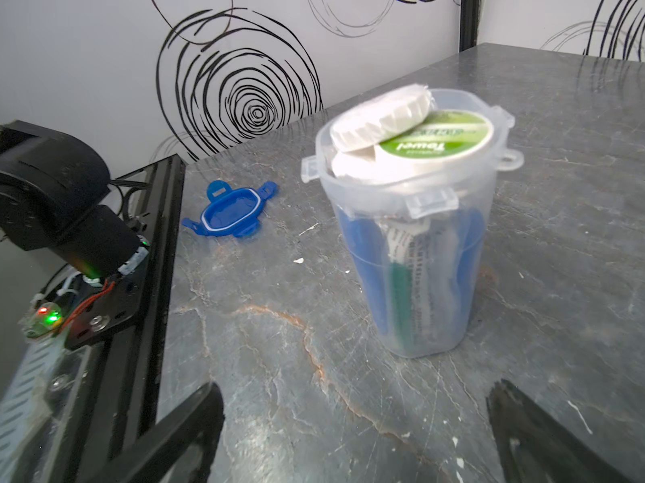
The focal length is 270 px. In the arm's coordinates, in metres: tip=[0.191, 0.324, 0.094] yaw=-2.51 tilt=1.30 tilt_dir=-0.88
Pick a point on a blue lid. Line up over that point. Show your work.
Blue lid: pixel (228, 217)
Going straight down, the gripper lands at: (389, 457)
Offset right in the picture ≈ -0.192 m
Offset up in the picture ≈ 0.244 m
Picture right, in the arm's axes = (cos(yaw), sin(yaw)) = (cos(-2.51), sin(-2.51)) = (-0.807, -0.590)
Picture up, in the arm's axes = (-sin(yaw), cos(yaw)) = (0.590, -0.807)
Move = offset right × picture right + offset up × picture up = -0.192 × (-0.807, -0.590) + 0.244 × (0.590, -0.807) = (0.299, -0.084) m
Goal = tip + move = (0.191, 0.324) + (0.299, -0.084) = (0.490, 0.240) m
Length of the move = √(0.299² + (-0.084)²) = 0.311 m
Lined up before the move (within 0.02 m)? 0.311 ≥ 0.02, so no
